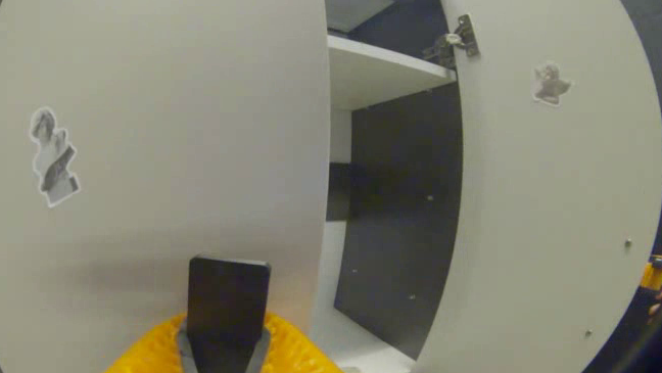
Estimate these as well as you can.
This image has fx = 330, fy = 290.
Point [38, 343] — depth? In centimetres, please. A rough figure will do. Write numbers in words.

Twelve centimetres

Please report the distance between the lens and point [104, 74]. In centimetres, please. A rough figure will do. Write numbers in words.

Thirteen centimetres

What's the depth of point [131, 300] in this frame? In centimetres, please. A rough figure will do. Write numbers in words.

Fifteen centimetres

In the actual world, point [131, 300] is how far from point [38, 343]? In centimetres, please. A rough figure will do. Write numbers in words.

Eight centimetres

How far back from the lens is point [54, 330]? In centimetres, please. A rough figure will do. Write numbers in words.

Twelve centimetres

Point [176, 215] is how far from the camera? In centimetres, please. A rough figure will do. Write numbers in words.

Sixteen centimetres

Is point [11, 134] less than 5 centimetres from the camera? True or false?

False

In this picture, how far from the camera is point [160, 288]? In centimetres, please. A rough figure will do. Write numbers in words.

Sixteen centimetres

